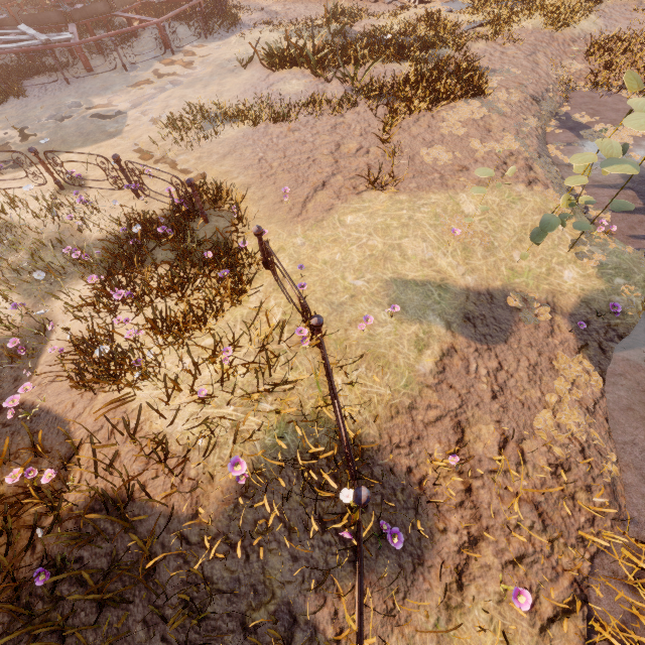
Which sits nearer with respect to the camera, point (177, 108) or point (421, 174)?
point (421, 174)

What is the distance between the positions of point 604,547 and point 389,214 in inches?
230

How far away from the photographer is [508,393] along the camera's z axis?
15.2ft

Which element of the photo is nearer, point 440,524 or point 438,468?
point 440,524

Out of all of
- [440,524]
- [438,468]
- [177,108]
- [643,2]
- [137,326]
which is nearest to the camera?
[440,524]

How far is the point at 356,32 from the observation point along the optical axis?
12797mm

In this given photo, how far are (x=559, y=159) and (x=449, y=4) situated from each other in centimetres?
1296

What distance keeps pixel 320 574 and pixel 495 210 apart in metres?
6.85

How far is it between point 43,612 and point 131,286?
443cm

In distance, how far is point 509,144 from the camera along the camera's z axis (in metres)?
7.77

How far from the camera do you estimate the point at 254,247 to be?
6145 mm

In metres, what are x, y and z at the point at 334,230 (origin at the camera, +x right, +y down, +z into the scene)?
(0.23, -1.80, 6.29)

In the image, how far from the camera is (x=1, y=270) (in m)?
6.21

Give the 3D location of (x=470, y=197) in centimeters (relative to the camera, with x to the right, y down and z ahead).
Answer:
(309, -262, 674)

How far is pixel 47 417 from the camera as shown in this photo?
4332mm

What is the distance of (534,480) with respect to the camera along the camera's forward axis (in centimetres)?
397

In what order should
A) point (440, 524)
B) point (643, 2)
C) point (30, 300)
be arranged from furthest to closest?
1. point (643, 2)
2. point (30, 300)
3. point (440, 524)

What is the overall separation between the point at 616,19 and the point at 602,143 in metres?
13.7

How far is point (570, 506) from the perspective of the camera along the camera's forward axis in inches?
153

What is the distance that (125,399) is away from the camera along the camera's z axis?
420cm

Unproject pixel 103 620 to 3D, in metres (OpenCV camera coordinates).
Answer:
(-1.99, 2.70, 2.93)

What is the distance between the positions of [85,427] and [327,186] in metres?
6.10

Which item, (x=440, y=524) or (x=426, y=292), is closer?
(x=440, y=524)
